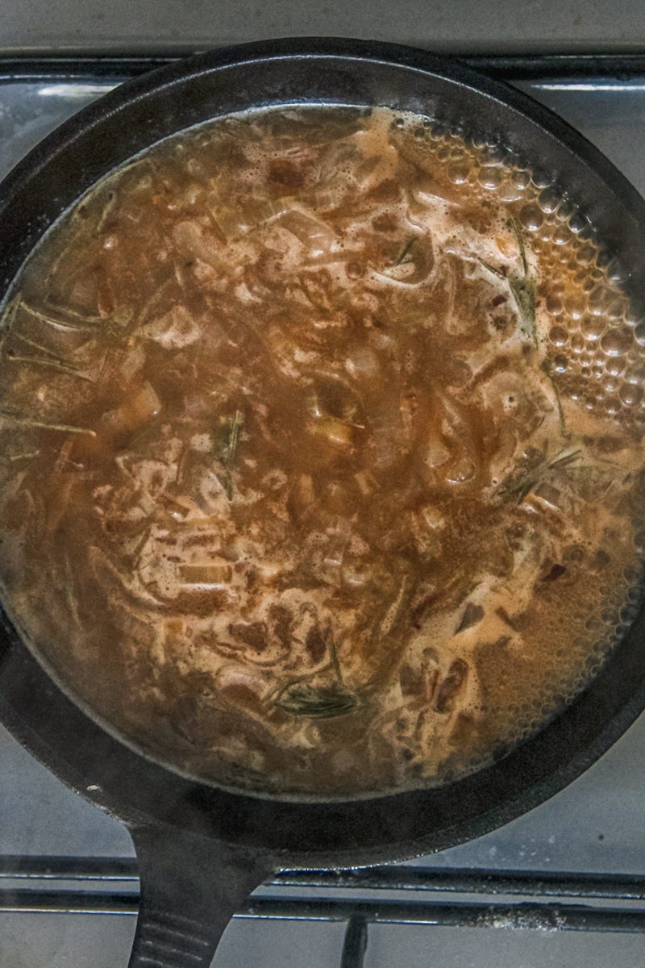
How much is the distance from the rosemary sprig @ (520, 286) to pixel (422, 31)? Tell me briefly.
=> Just about 5.2 in.
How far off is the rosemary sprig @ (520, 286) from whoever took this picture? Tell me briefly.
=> About 21.5 in.
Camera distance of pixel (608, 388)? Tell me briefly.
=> It's about 21.7 in away.
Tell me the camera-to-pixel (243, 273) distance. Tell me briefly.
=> It's roughly 21.4 in from the lens.
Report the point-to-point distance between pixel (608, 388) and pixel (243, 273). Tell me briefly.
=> About 5.9 in apart.
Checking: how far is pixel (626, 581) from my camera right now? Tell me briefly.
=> 21.7 in from the camera.
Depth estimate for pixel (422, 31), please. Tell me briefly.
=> 23.6 in, roughly.
